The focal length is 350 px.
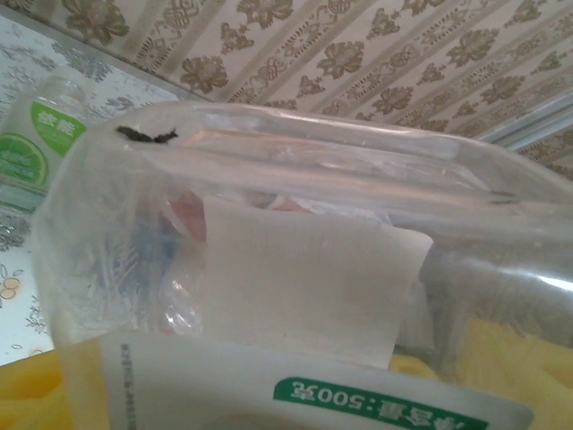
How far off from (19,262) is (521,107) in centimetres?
79.8

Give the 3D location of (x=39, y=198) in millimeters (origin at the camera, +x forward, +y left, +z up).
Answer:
(255, 185, 13)

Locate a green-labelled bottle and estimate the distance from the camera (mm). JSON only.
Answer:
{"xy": [36, 143], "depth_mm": 265}

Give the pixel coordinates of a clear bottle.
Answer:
(295,233)

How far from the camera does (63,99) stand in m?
0.295

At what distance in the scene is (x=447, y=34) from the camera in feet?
1.578

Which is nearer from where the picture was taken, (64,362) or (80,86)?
(64,362)

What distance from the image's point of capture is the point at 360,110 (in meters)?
0.606

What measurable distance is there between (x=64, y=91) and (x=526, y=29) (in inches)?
23.13

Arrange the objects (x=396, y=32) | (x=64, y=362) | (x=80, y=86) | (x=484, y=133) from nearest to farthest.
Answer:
(x=64, y=362), (x=80, y=86), (x=396, y=32), (x=484, y=133)

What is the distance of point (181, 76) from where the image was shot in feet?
1.595

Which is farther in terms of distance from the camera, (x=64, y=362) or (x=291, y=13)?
(x=291, y=13)

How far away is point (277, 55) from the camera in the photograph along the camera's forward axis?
475mm

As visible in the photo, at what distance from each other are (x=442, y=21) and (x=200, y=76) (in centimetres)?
33.8

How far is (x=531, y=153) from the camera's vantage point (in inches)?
27.33

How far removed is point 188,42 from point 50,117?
22.3cm

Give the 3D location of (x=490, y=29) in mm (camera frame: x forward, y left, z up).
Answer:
(483, -281, 261)

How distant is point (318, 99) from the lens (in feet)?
1.863

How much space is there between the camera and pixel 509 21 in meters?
0.474
